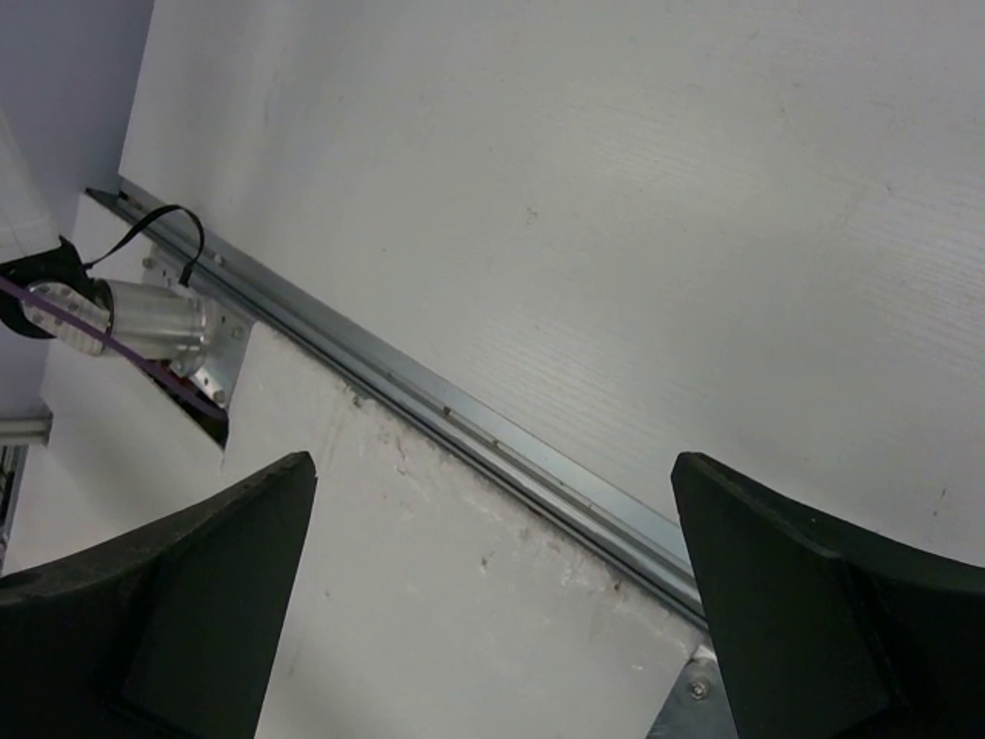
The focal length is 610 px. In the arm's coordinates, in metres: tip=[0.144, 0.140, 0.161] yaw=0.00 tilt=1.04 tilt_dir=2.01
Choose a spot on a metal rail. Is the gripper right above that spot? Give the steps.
Metal rail: pixel (607, 519)
Spot straight below the gripper: (711, 436)
Offset right in the image: about -0.056 m
Offset up in the image: about -0.046 m
Image right, in the arm's axes = (cos(yaw), sin(yaw)) = (cos(0.00), sin(0.00)) = (1.000, 0.000)
Image up, in the arm's axes = (-sin(yaw), cos(yaw)) = (0.000, 1.000)
Move = offset right * image right + offset up * image up = -0.056 * (1.000, 0.000) + (-0.046) * (0.000, 1.000) = (-0.056, -0.046) m
Goal = tip + move = (0.144, 0.140) + (-0.056, -0.046) = (0.088, 0.094) m
Distance to move = sqrt((-0.056)^2 + (-0.046)^2) = 0.072 m
Lined up (within 0.02 m)? 0.072 >= 0.02, so no
